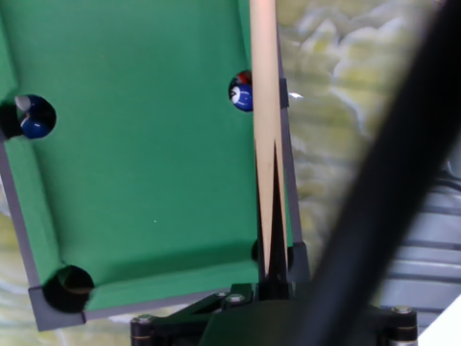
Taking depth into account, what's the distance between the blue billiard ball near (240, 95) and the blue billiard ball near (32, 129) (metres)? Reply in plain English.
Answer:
It comes to 0.178 m.
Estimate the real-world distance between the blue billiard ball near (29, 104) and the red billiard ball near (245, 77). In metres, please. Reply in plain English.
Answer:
approx 0.182 m
